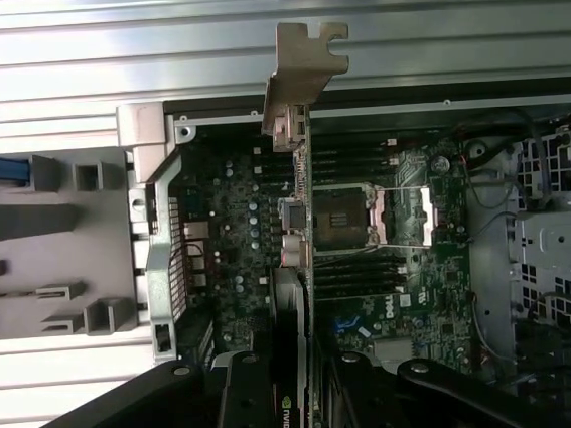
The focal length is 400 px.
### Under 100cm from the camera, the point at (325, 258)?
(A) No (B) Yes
B

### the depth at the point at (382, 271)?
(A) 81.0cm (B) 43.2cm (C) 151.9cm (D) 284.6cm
B

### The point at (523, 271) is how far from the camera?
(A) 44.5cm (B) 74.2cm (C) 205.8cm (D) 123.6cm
A

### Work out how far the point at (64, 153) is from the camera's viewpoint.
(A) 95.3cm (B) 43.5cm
B

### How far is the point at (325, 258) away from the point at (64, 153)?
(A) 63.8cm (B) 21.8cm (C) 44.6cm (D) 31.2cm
D

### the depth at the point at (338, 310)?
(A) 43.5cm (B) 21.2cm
A

